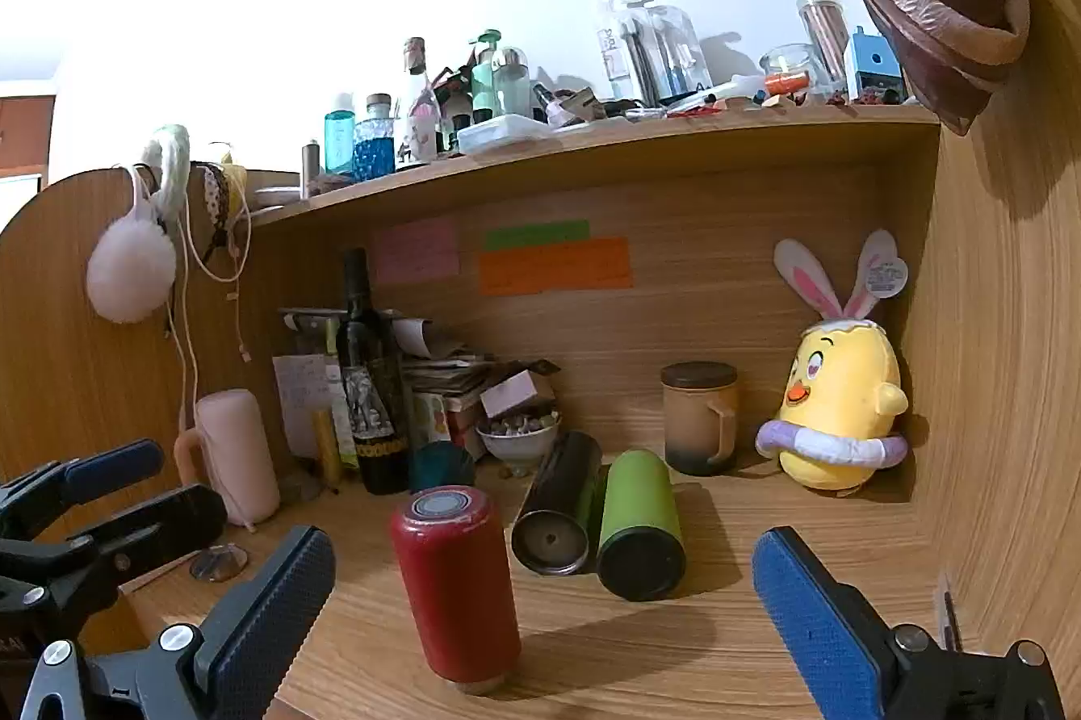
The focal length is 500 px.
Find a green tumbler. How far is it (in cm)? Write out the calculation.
Position in the image: (642, 557)
Edges: (601, 525), (679, 525)
Size in the image = 679 − 601 = 78 px
True size ≈ 5.8 cm
Distance = focal length × true size ÷ size in the image = 500 × 5.8 ÷ 78 = 37.2 cm
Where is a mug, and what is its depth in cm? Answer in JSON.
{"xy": [229, 437], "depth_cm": 47.9}
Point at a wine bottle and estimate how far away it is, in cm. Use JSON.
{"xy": [364, 342], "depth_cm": 54.9}
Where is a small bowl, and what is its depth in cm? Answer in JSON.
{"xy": [521, 452], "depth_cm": 61.4}
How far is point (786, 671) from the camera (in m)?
0.250
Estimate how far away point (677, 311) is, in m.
0.598
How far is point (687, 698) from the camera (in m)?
0.249
